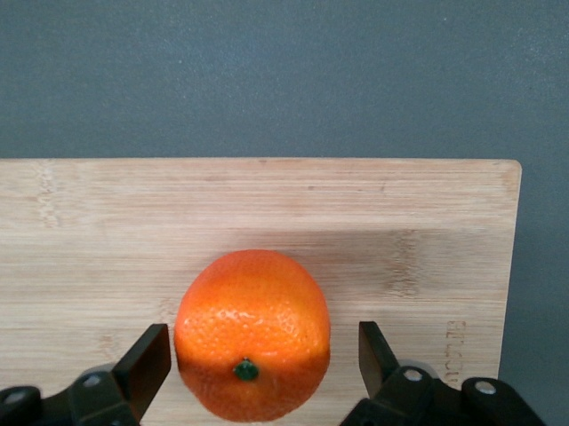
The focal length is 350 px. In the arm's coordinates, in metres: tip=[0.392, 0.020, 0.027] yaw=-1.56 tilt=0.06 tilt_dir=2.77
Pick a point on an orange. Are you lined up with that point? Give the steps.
Orange: pixel (252, 333)
Where the gripper would land: (265, 346)
Gap right in the picture ≈ -0.001 m
Gap up in the picture ≈ 0.027 m
Picture right, in the arm's axes = (cos(yaw), sin(yaw)) = (cos(-1.56), sin(-1.56)) = (0.011, -1.000)
Picture up, in the arm's axes = (-sin(yaw), cos(yaw)) = (1.000, 0.011)
Move = gap right × picture right + gap up × picture up = -0.001 × (0.011, -1.000) + 0.027 × (1.000, 0.011) = (0.027, 0.001) m
Target = tip + move = (0.392, 0.020) + (0.027, 0.001) = (0.419, 0.021) m
Distance to move = √(0.027² + 0.001²) = 0.027 m
Lined up (within 0.02 m)? 0.027 ≥ 0.02, so no
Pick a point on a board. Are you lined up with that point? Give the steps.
Board: pixel (267, 204)
Where the gripper would land: (265, 346)
Gap right in the picture ≈ 0.001 m
Gap up in the picture ≈ 0.066 m
Picture right, in the arm's axes = (cos(yaw), sin(yaw)) = (cos(-1.56), sin(-1.56)) = (0.011, -1.000)
Picture up, in the arm's axes = (-sin(yaw), cos(yaw)) = (1.000, 0.011)
Move = gap right × picture right + gap up × picture up = 0.001 × (0.011, -1.000) + 0.066 × (1.000, 0.011) = (0.066, 0.000) m
Target = tip + move = (0.392, 0.020) + (0.066, 0.000) = (0.458, 0.020) m
Distance to move = √(0.066² + 0.000²) = 0.066 m
Lined up (within 0.02 m)? 0.066 ≥ 0.02, so no
